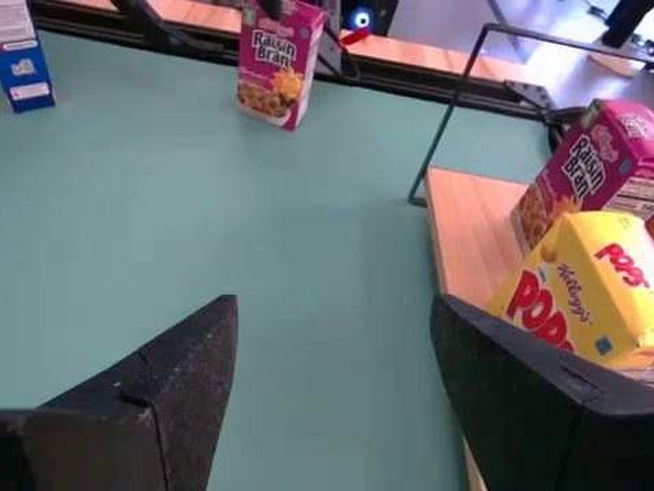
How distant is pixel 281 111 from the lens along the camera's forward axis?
18.87 inches

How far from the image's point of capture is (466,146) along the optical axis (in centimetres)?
53.6

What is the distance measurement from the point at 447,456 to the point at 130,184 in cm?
34.0

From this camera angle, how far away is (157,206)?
387 mm

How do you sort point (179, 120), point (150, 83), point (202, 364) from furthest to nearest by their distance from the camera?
point (150, 83), point (179, 120), point (202, 364)

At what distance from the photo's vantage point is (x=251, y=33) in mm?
430

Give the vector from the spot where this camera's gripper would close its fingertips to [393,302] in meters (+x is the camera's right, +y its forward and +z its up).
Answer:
(0.049, 0.261, -0.029)

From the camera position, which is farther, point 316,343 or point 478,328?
point 316,343

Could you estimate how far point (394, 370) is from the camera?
332 millimetres

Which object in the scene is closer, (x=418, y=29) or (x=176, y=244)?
(x=176, y=244)

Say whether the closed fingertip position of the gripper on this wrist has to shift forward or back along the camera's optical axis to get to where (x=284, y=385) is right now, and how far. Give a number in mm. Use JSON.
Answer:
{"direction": "forward", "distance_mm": 197}

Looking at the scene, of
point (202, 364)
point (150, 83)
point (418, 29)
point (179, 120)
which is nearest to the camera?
point (202, 364)

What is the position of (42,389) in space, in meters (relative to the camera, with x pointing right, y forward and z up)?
(-0.181, 0.271, -0.091)

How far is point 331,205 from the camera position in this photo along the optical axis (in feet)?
1.413

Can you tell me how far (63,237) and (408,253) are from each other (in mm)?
294

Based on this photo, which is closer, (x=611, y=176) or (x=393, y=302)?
(x=611, y=176)

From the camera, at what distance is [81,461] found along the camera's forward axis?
0.042 meters

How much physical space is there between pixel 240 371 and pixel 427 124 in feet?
1.281

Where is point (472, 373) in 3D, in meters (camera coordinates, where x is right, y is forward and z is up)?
(0.028, 0.088, -0.025)

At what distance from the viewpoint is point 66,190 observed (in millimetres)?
377

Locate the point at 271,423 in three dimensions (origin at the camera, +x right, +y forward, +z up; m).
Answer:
(-0.036, 0.288, -0.116)

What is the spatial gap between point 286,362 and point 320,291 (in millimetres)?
69

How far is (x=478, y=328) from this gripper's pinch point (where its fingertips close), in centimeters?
3.4

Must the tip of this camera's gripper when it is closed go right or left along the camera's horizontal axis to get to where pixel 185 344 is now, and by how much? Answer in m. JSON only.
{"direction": "left", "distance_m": 0.030}

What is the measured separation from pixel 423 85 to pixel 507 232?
11.81 inches

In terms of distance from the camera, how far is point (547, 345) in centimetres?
7.9

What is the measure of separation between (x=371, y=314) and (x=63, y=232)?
259 mm
